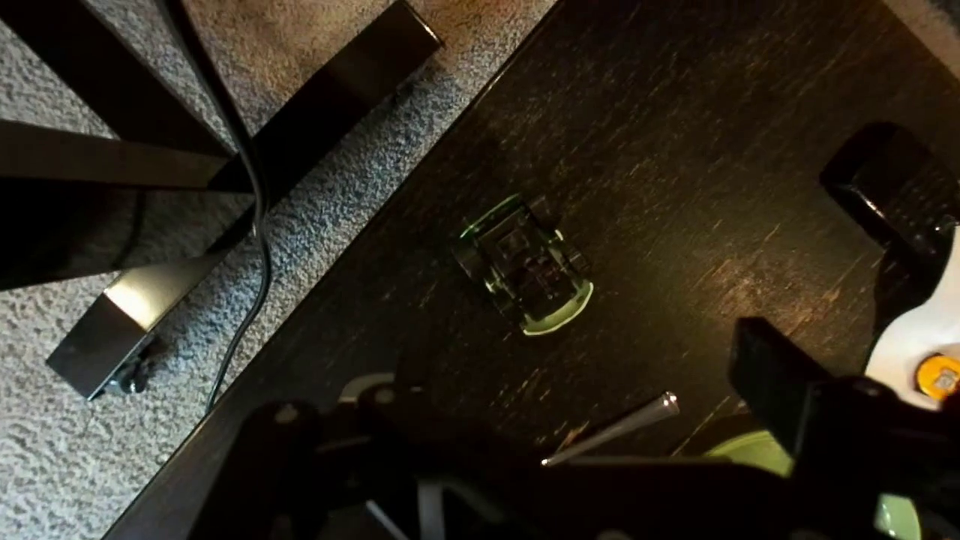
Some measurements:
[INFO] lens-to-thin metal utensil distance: 39 cm.
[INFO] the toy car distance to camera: 35 cm.
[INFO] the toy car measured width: 6 cm.
